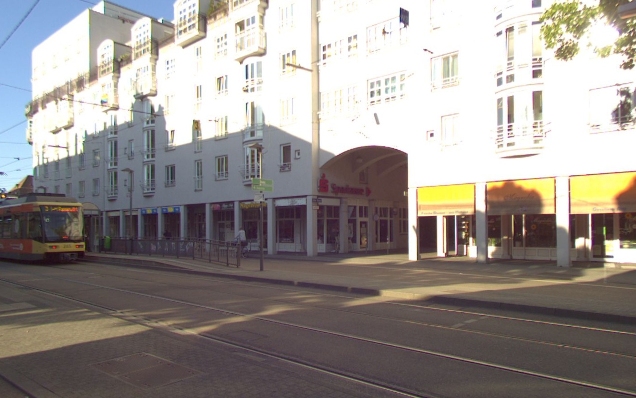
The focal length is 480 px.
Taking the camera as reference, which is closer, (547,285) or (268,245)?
(547,285)

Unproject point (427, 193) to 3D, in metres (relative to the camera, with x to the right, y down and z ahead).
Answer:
(5.13, -0.26, 22.39)

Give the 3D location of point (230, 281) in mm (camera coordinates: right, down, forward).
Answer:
(-2754, 2522, 14918)

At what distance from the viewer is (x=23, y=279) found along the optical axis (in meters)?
16.7

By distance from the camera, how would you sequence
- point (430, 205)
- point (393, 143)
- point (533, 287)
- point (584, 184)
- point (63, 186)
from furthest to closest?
point (63, 186) > point (393, 143) > point (430, 205) > point (584, 184) > point (533, 287)

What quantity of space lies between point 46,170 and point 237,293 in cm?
5327

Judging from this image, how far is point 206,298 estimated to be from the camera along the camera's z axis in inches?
438

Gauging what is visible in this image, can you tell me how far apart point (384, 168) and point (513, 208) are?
12881 millimetres

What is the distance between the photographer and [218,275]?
15938 mm

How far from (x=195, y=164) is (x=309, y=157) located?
1160cm

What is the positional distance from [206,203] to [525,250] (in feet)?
70.2

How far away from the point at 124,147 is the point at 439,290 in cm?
3792

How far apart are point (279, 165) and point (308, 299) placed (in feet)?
62.6

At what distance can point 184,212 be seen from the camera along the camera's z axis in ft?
119

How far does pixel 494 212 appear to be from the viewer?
2024 centimetres

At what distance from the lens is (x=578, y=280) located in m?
14.6

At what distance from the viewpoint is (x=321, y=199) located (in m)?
28.1

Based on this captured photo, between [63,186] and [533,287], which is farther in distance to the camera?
[63,186]

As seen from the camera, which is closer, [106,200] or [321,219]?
[321,219]

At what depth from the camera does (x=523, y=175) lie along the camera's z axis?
19.5 metres

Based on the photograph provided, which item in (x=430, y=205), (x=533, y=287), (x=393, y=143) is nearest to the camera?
(x=533, y=287)

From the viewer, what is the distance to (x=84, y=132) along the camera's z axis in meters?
48.6

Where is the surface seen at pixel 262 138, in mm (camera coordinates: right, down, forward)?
(-3449, -3712, 30317)
